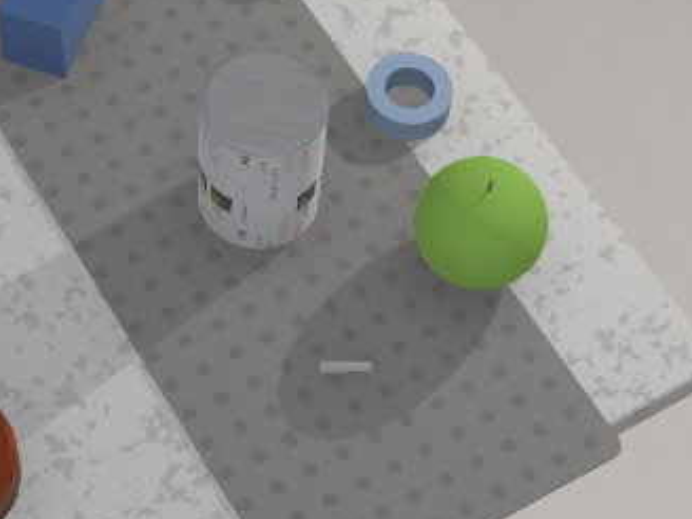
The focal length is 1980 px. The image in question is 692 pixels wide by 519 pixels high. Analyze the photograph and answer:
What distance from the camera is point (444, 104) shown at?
49.21 inches

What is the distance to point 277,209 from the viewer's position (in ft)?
3.83

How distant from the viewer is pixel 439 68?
126.4 centimetres

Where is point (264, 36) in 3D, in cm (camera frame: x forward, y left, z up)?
(129.1, 5.3, 14.5)

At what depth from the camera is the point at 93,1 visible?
127.3cm

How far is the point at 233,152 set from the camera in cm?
112.0

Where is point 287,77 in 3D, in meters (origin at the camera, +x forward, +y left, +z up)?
(1.140, 0.033, 0.105)

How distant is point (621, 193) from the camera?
7.066 feet

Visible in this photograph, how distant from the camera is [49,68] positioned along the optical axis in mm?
1258

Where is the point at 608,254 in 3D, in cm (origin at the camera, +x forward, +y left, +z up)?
(122.7, -16.3, 0.3)

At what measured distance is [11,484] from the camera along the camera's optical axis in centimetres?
109.0

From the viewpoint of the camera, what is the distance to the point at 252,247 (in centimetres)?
120.2
